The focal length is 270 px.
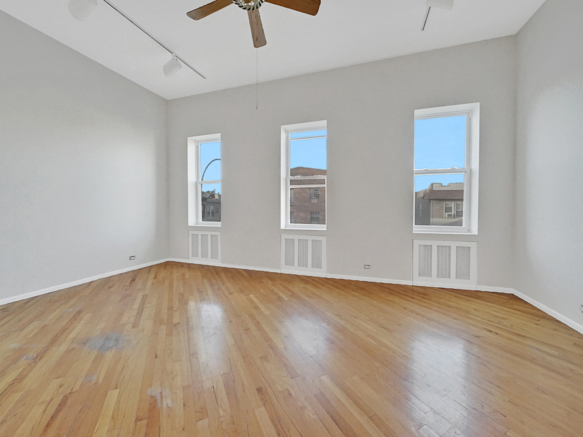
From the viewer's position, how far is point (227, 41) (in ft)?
11.7

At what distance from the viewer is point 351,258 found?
13.6 ft

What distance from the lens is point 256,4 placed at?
7.41 ft

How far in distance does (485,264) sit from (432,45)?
303cm

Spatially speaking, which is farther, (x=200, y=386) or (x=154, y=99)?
(x=154, y=99)

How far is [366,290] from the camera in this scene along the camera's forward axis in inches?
143

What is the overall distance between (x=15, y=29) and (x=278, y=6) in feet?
10.3

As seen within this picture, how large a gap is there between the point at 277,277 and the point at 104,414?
301 centimetres

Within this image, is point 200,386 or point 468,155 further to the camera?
point 468,155

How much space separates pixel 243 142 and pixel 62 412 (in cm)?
418

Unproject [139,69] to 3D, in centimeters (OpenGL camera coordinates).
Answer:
(-247, 242, -429)

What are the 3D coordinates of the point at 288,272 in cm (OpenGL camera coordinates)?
(-6, -92, -456)

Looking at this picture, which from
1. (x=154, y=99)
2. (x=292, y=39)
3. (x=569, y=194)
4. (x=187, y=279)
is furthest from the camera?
(x=154, y=99)

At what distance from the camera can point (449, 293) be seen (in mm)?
3478

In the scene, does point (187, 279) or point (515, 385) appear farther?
point (187, 279)

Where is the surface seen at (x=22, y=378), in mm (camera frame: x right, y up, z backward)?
(-1757, -1045, -1725)

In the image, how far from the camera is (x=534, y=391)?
5.25ft

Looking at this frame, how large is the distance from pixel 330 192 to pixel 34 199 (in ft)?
13.0

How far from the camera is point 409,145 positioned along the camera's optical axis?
3.81 m

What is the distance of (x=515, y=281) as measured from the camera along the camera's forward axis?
342 cm

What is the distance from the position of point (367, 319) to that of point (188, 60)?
4.33 metres

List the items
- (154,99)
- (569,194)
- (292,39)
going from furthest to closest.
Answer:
(154,99) > (292,39) > (569,194)

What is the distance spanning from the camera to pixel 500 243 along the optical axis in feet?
11.5
